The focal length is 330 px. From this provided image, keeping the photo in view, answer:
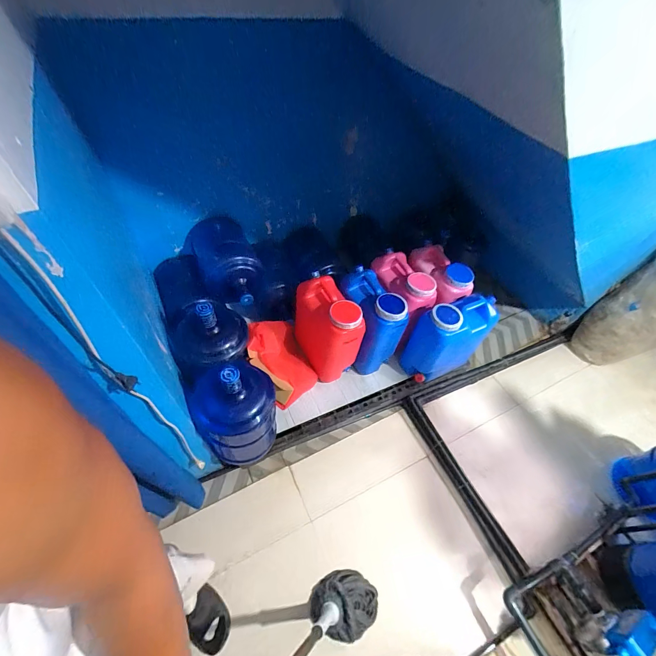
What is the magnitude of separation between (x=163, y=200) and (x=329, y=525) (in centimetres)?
146.1

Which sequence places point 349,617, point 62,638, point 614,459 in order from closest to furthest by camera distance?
1. point 62,638
2. point 349,617
3. point 614,459

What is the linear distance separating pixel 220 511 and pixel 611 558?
1.381 m

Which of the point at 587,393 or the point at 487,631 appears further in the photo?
the point at 587,393

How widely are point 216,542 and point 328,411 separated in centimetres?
62.5

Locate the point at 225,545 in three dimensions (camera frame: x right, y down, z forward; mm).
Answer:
(-377, 798, 1198)

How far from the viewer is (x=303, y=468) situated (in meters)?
1.384

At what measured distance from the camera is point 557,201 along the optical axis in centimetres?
130.4

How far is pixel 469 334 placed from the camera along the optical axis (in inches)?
49.69

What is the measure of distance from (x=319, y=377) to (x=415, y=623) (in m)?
0.921

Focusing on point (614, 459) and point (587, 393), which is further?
point (587, 393)

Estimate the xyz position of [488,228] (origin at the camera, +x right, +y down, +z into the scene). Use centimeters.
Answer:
(75.9, -47.0, 155.0)

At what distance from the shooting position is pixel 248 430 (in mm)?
962

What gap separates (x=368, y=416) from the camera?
150.2cm

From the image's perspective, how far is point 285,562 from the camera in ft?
3.903

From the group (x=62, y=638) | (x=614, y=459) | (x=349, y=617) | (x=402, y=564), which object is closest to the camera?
(x=62, y=638)

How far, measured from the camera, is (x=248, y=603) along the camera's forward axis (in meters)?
1.111

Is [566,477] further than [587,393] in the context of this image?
No

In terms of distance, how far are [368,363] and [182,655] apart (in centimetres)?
112.7

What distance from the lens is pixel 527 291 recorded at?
1.798 m

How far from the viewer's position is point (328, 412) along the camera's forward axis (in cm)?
135.9

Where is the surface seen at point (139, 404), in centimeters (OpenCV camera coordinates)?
(-43.0, 17.6, 74.6)

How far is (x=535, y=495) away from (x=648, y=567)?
0.435 meters
